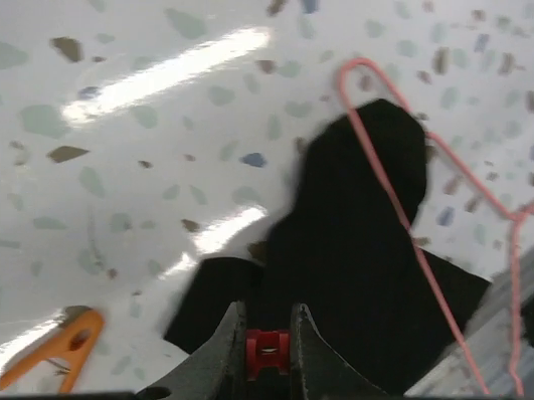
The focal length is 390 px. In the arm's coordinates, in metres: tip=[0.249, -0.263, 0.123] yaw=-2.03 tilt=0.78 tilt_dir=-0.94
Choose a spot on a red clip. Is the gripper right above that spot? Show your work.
Red clip: pixel (267, 347)
Spot straight below the gripper: (210, 257)
Offset right in the image ~ -0.009 m, after correcting for the viewing angle (in raw pixels, the point is right of the landing spot)
Offset up in the image ~ -0.007 m
Image right, in the arm's axes = (cos(yaw), sin(yaw)) = (cos(-2.03), sin(-2.03)) = (-0.443, -0.896)
Image up, in the arm's axes = (-sin(yaw), cos(yaw)) = (0.896, -0.443)
Move = offset right * image right + offset up * image up = -0.009 * (-0.443, -0.896) + (-0.007) * (0.896, -0.443) = (-0.002, 0.011) m
New position = tip + move = (0.249, -0.263) + (-0.002, 0.011) = (0.247, -0.252) m
Distance to move = sqrt((-0.002)**2 + 0.011**2) = 0.011 m
Lined up (within 0.02 m)? 0.011 < 0.02, so yes
